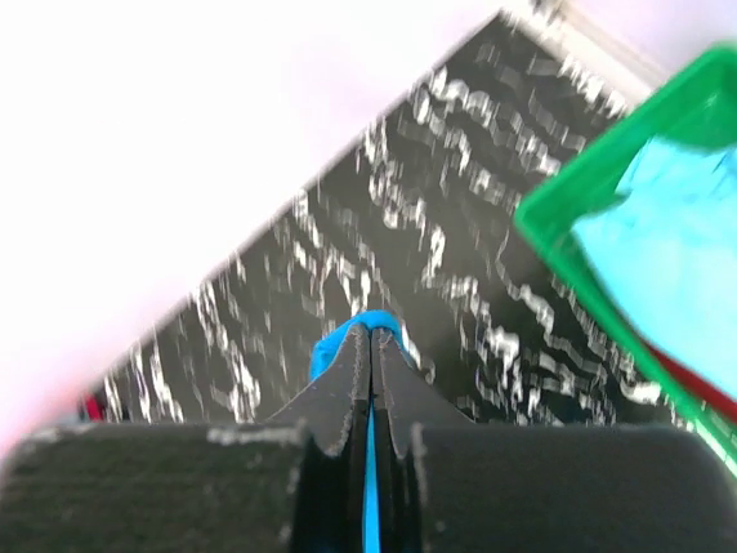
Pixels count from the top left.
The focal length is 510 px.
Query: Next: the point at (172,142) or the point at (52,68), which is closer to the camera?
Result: The point at (52,68).
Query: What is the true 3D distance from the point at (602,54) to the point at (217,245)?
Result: 55.7 cm.
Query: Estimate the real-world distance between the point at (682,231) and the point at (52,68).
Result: 57.5 cm.
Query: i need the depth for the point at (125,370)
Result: 83.3 cm.
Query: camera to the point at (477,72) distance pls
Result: 64.2 cm.
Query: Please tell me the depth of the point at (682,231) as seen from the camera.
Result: 42.9 cm.
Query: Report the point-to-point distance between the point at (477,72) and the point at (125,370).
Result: 70.8 cm.
